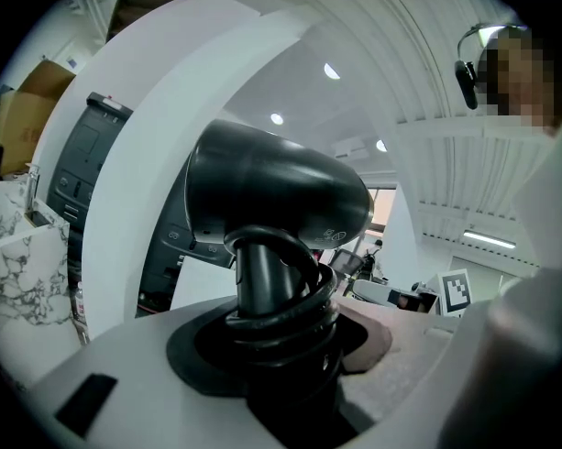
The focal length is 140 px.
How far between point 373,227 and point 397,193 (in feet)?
5.329

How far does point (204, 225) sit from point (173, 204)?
2.465ft

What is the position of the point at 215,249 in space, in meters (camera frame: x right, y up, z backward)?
(-0.397, -0.154, -0.791)

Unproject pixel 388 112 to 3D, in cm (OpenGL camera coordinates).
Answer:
(129.1, 135.4, -112.5)

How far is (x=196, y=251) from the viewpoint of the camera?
28.50 inches

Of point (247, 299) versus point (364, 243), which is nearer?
point (247, 299)

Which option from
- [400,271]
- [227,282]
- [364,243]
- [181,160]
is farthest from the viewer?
[364,243]

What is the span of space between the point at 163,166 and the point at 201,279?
0.469 m

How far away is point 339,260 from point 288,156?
1908mm

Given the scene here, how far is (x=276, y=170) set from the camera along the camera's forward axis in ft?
0.248

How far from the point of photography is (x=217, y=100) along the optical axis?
0.444 meters

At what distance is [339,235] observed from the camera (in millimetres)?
103

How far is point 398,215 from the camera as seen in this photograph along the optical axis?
381.2 cm

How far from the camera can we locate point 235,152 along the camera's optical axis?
0.068 m

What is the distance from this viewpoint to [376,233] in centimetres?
484.3

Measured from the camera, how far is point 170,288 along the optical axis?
65.7cm

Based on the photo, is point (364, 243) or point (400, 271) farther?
point (364, 243)

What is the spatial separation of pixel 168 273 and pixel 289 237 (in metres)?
0.905

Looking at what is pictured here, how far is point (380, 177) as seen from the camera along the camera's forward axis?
4871mm

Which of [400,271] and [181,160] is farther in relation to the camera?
[400,271]

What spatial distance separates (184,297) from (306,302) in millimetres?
486

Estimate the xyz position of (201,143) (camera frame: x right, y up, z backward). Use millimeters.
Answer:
(-43, 44, -62)

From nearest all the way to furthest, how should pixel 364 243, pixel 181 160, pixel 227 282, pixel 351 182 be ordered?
pixel 351 182 → pixel 181 160 → pixel 227 282 → pixel 364 243
